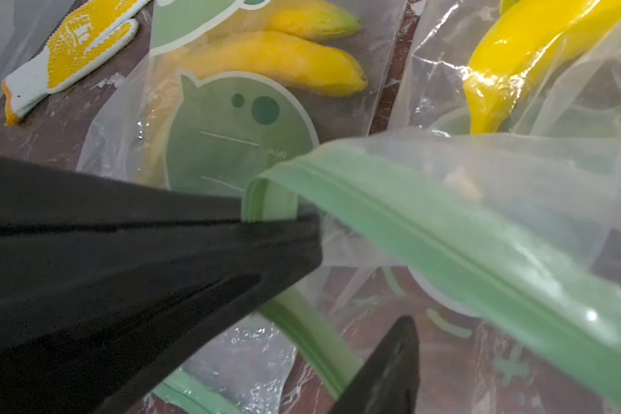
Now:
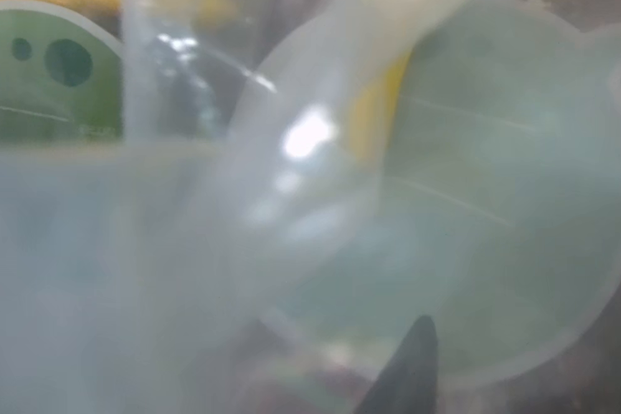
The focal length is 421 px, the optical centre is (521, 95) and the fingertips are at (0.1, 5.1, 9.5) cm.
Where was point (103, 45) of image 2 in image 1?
[288, 101]
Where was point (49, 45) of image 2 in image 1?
[255, 99]
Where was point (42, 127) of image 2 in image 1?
[240, 148]
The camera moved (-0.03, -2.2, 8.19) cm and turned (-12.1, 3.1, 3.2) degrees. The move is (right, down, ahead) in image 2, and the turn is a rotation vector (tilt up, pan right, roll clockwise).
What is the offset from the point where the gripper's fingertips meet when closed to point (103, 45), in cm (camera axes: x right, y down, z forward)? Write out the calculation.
In image 1: (288, 101)
Lens distortion: small
Corrected for the turn = (288, 101) rotated by (12.1, -3.1, -3.2) degrees = (251, 24)
Parallax in x = 251 - 103 = 148 px
Pixels from centre = 251 - 521 = -270 px
Depth = (focal length × move right - pixels from centre × move ahead) / parallax = (421 × (-0.03) - (-270) × 8.19) / 148 = (-12.63 - (-2211.3)) / 148 = 2198.67 / 148 = 14.9 cm
Right of the camera ≈ -14.8 cm
Down from the camera ≈ -1.6 cm
From the fingertips = (right, down, depth) - fingertips = (-14.8, -1.6, 14.9) - (0.1, 5.1, 9.5) = (-14.9, -6.7, 5.4) cm
Is that point where the fingertips would close? no
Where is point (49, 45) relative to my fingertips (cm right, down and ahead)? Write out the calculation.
In image 1: (255, 99)
Lens distortion: small
Corrected for the turn = (255, 99) rotated by (12.1, -3.1, -3.2) degrees = (215, 24)
Parallax in x = 215 - 49 = 166 px
Pixels from centre = 215 - 521 = -306 px
Depth = (focal length × move right - pixels from centre × move ahead) / parallax = (421 × (-0.03) - (-306) × 8.19) / 166 = (-12.63 - (-2506.14)) / 166 = 2493.51 / 166 = 15.0 cm
Right of the camera = (x - centre x) × depth / focal length = (49 - 521) × 15.0 / 421 = -16.8 cm
Down from the camera = (y - centre y) × depth / focal length = (45 - 95) × 15.0 / 421 = -1.8 cm
From the fingertips = (right, down, depth) - fingertips = (-16.8, -1.8, 15.0) - (0.1, 5.1, 9.5) = (-16.9, -6.9, 5.5) cm
Is that point where the fingertips would close? no
